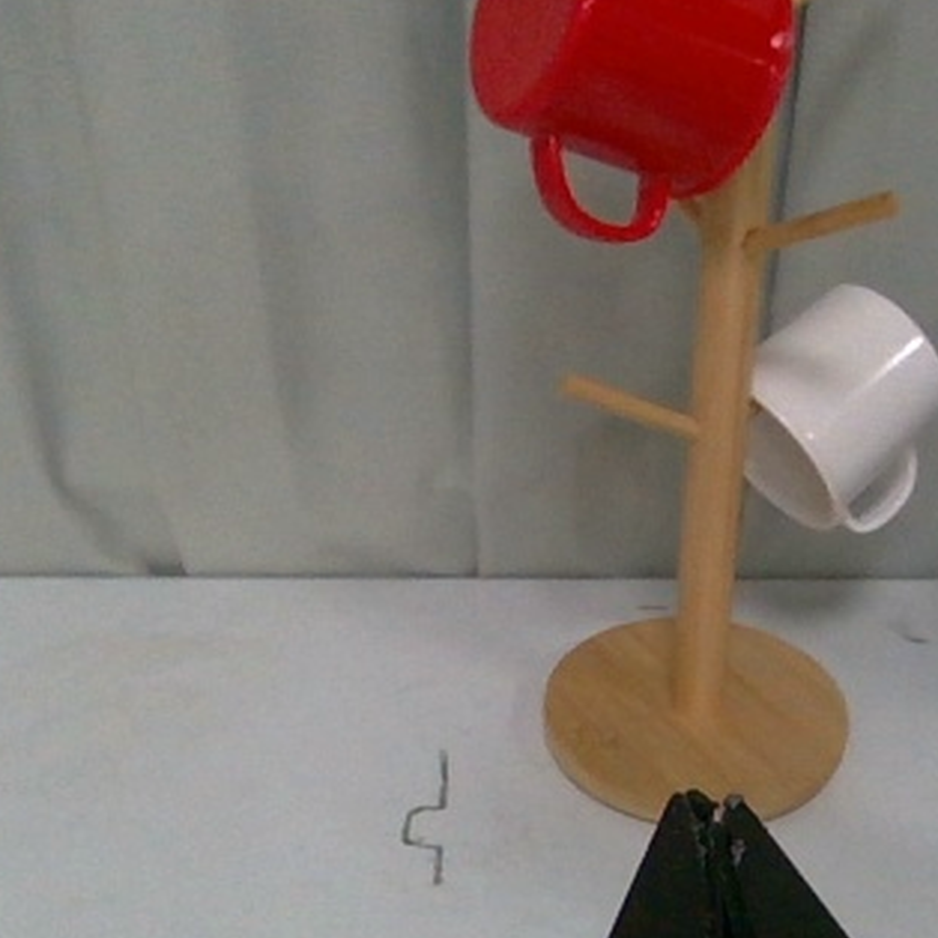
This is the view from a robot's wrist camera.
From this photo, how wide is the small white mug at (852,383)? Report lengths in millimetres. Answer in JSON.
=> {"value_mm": 65}
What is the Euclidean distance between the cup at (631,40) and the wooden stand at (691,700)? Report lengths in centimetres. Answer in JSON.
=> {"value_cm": 25.4}
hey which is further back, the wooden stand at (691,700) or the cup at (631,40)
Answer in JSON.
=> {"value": "wooden stand"}
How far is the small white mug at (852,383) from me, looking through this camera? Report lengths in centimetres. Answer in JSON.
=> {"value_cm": 41.3}
